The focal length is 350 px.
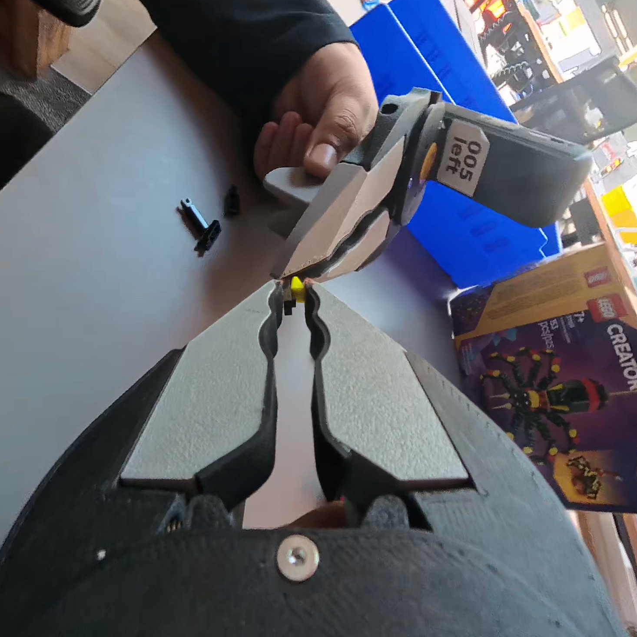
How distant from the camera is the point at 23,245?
14.3 centimetres

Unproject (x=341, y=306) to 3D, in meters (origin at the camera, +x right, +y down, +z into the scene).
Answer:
(0.007, -0.004, 0.117)

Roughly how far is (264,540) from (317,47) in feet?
0.847

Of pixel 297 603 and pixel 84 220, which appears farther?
pixel 84 220

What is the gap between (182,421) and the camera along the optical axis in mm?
73

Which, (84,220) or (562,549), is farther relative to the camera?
(84,220)

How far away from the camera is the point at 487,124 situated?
0.700 ft

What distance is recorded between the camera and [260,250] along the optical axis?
236 mm

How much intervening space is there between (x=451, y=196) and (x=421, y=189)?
121 millimetres

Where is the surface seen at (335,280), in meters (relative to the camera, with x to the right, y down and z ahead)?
(0.012, -0.030, 0.280)

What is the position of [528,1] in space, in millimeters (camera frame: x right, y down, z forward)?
(2116, -3230, 3713)

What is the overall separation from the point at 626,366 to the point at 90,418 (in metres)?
0.339

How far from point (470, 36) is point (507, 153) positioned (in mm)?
1524

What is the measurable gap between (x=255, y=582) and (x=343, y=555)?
0.041ft

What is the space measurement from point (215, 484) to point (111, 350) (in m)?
0.119

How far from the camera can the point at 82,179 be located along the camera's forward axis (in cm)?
17.0

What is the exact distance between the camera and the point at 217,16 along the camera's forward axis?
0.213 metres

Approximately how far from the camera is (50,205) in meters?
0.156

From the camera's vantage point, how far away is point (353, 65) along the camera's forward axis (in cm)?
21.4

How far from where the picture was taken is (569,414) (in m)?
0.282
